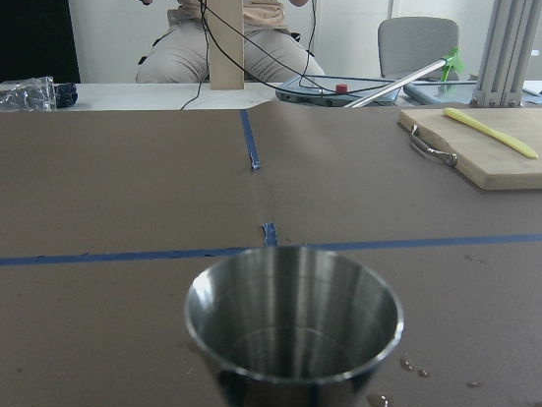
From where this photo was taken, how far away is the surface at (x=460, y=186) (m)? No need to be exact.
0.44 meters
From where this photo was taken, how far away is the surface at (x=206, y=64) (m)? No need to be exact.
1.43 meters
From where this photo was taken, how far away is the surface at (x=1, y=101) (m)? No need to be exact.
0.90 meters
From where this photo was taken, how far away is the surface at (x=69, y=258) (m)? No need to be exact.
0.32 meters
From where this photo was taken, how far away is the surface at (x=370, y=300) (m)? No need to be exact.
0.12 meters
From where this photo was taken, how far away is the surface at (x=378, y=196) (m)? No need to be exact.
0.42 meters
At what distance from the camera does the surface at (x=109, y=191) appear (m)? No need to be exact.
0.42 meters
